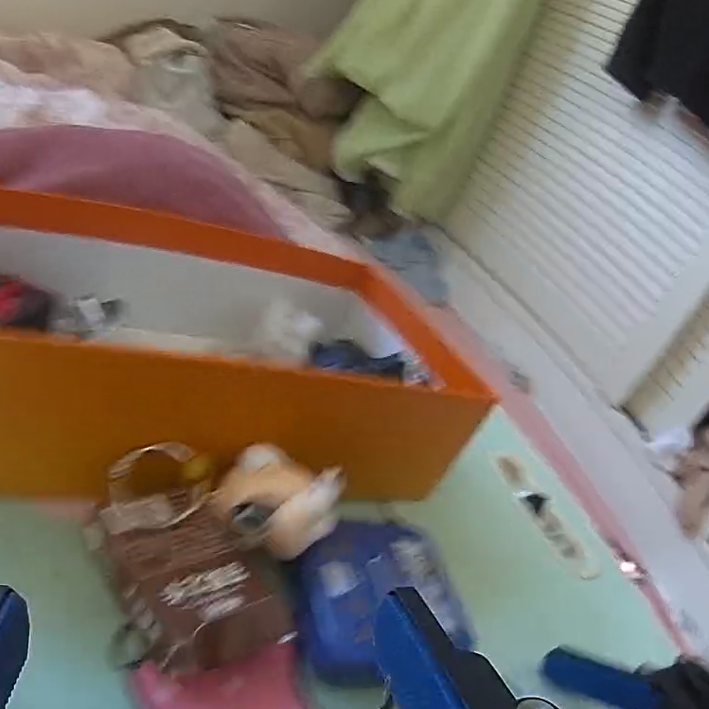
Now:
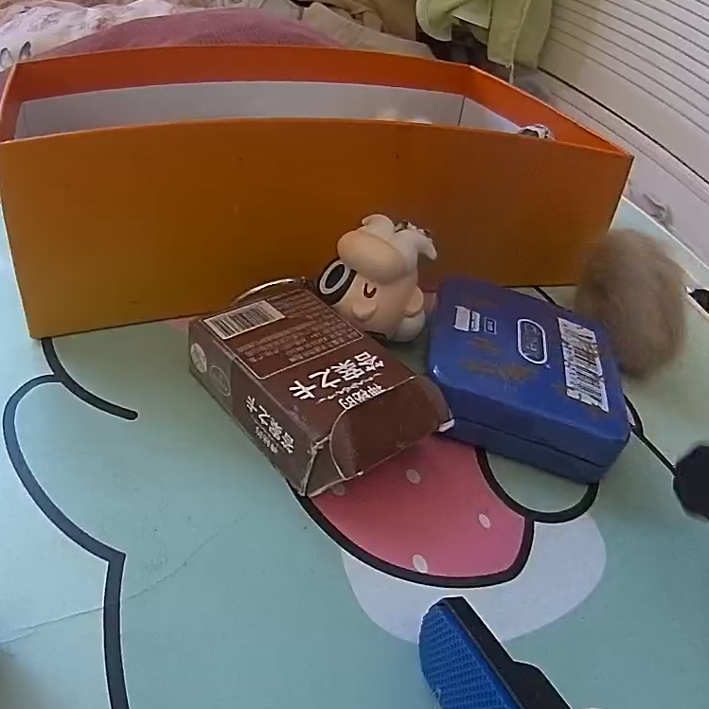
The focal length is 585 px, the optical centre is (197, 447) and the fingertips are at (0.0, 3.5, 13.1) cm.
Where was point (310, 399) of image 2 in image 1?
[177, 604]
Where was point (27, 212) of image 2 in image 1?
out of view
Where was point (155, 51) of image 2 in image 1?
[81, 204]
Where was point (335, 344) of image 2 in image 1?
[208, 552]
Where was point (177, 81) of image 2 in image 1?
[93, 236]
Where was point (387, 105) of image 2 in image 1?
[279, 296]
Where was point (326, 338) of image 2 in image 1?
[201, 546]
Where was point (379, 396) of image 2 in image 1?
[236, 610]
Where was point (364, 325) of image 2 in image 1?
[236, 538]
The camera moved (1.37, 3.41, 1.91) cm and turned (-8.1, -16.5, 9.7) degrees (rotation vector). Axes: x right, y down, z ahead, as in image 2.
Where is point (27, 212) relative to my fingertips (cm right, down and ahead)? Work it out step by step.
In image 1: out of view, so can't triangulate
Depth ≈ 14.9 cm
Right of the camera ≈ -4.7 cm
Down from the camera ≈ -6.6 cm
From the fingertips = (right, down, depth) - fingertips = (-4.7, -6.6, 14.9) - (0.0, 3.5, 13.1) = (-4.7, -10.1, 1.8) cm
Between the fingers? no
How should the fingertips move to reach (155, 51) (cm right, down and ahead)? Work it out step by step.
In image 1: (81, 204)
Lens distortion: too large to triangulate
Depth ≈ 21.3 cm
Right of the camera ≈ -1.9 cm
Down from the camera ≈ -17.4 cm
From the fingertips = (right, down, depth) - fingertips = (-1.9, -17.4, 21.3) - (0.0, 3.5, 13.1) = (-1.9, -20.9, 8.2) cm
Between the fingers? no
